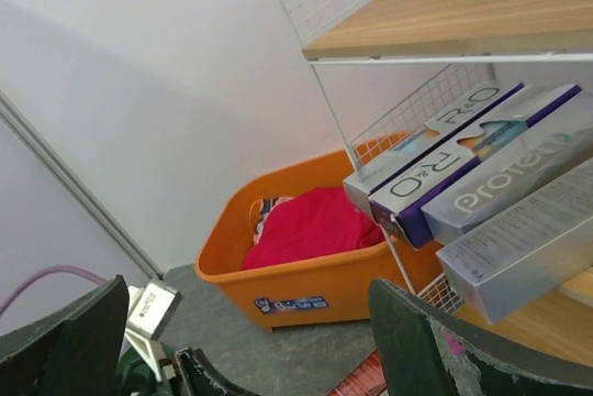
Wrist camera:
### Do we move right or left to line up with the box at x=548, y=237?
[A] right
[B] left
[A]

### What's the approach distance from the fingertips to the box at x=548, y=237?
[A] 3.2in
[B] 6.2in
[A]

